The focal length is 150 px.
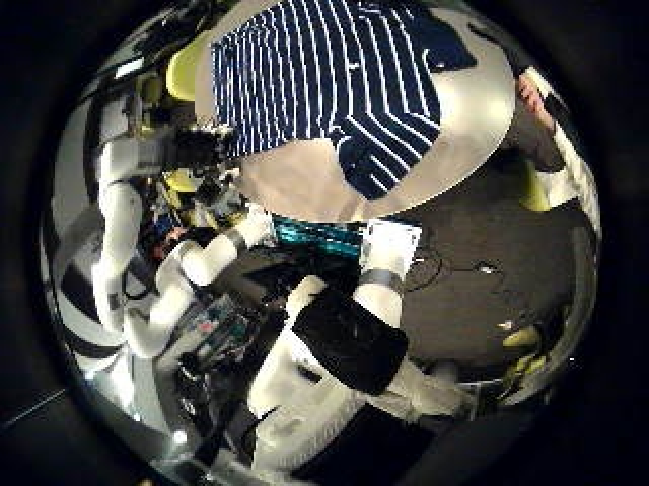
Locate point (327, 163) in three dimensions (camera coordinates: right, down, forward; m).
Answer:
(0.017, -0.152, 0.285)

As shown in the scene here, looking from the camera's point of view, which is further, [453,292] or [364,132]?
[453,292]

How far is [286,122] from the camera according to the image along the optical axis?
270 mm

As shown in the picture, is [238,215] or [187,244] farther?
[238,215]

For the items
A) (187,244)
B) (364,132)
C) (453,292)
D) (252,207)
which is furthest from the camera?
(453,292)

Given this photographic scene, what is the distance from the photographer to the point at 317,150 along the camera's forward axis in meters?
0.28

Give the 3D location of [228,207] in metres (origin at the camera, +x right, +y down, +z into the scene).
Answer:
(-0.902, -0.313, 1.364)

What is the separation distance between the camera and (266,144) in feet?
1.04

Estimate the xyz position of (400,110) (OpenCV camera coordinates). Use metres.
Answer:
(0.126, -0.199, 0.172)

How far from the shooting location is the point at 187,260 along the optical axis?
34.0 centimetres

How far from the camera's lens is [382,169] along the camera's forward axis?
9.50 inches

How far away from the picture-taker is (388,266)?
28.3 cm

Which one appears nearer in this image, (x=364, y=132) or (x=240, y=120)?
(x=364, y=132)

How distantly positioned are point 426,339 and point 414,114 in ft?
7.44

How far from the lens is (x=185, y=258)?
34.2 centimetres

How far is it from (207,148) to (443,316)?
6.610 feet

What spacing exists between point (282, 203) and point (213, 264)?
0.26m

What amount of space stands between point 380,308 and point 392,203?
188mm

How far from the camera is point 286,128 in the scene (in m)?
0.28

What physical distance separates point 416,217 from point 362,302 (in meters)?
0.94

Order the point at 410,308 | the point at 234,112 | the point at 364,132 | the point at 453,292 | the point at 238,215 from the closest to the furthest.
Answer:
the point at 364,132, the point at 234,112, the point at 453,292, the point at 410,308, the point at 238,215

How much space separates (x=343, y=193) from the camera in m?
0.30

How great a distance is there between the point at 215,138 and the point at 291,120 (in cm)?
18.6
